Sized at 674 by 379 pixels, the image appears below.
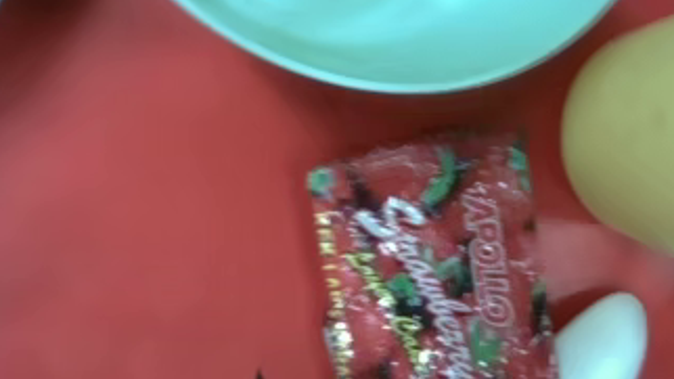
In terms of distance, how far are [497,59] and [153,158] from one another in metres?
0.079

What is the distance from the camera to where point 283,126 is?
0.165 m

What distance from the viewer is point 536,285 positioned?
172 millimetres

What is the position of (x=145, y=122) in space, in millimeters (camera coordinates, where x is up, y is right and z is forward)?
(15, -42, 157)

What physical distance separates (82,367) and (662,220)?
13.4 cm

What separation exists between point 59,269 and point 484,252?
0.098m

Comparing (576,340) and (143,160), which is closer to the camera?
(143,160)

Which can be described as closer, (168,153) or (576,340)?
(168,153)

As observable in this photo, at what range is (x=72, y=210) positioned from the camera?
6.10 inches

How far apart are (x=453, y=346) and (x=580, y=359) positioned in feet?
0.141

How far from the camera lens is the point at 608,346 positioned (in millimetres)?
184

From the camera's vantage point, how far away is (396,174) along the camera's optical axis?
16.6cm

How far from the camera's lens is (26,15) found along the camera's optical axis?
14.9 cm

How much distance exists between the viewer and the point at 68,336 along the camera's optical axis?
0.516 ft

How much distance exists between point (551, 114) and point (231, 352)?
0.106 metres

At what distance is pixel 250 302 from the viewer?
0.548 feet

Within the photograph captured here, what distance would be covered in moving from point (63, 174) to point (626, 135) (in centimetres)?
12.4

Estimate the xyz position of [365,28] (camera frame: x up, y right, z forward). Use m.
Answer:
(0.039, 0.007, 0.166)

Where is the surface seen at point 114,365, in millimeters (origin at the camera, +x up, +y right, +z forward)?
(-40, -50, 160)

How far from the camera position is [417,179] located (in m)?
0.166
